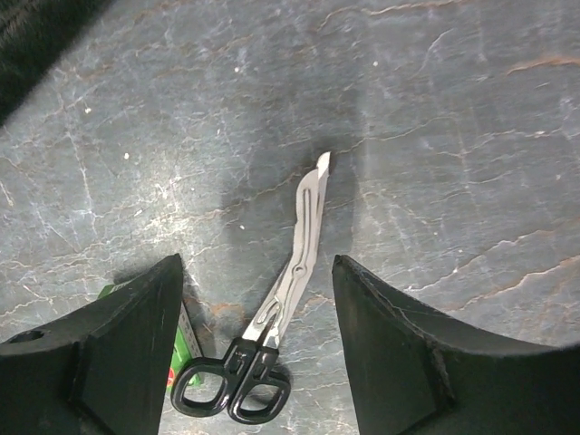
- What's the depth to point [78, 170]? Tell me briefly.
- 17.7 cm.
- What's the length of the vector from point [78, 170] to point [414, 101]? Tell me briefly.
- ~15.5 cm
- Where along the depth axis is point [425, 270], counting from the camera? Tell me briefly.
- 19.3 cm, roughly.
